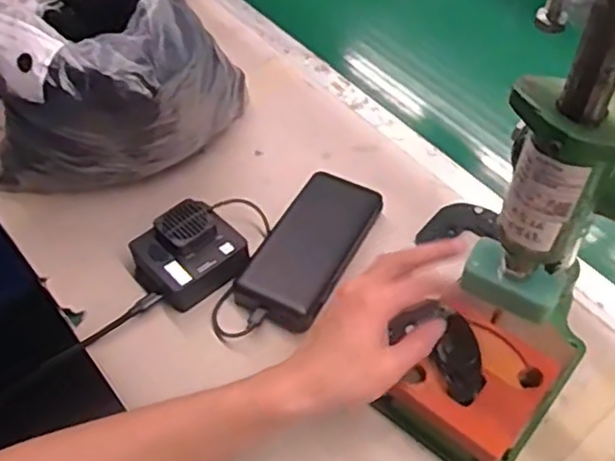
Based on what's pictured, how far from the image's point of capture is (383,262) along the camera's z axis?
1.600ft

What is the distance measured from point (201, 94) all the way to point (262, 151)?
104 mm

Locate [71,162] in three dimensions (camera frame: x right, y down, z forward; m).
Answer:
(-0.208, -0.060, 0.606)

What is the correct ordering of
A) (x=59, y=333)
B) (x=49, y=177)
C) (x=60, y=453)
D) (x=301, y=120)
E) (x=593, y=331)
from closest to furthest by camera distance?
(x=60, y=453) < (x=593, y=331) < (x=49, y=177) < (x=301, y=120) < (x=59, y=333)

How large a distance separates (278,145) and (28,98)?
23.9 centimetres

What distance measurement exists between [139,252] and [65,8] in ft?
0.773

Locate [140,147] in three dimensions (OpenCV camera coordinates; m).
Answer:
(-0.146, -0.073, 0.601)

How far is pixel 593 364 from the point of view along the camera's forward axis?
1.738 ft

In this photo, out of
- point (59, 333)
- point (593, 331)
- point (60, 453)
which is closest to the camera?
point (60, 453)

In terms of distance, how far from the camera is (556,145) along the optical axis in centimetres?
30.3

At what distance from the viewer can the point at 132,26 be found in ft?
1.841

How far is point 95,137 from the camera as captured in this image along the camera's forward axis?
57.3 cm

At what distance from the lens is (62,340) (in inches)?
42.82

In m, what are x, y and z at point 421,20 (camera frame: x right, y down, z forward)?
(0.208, -0.383, 1.207)

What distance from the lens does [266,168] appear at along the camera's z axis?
68.3cm

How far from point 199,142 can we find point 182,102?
0.060m

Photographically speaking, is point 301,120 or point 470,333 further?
point 301,120

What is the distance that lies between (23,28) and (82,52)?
4.8 centimetres

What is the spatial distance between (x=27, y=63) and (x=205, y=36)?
164mm

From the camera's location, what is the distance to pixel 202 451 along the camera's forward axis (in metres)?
0.446

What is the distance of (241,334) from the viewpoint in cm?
54.5

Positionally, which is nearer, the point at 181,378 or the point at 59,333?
the point at 181,378

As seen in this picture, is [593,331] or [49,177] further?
[49,177]
